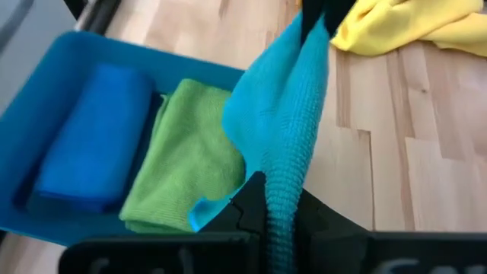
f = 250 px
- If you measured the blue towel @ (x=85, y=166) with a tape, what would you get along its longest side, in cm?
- 14.5 cm
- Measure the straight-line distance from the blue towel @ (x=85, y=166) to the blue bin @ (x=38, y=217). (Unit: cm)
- 6.0 cm
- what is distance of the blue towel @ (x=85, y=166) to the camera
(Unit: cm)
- 22.6 cm
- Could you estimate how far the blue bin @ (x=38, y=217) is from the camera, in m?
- 0.219 m
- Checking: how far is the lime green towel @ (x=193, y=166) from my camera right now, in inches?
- 9.5 in
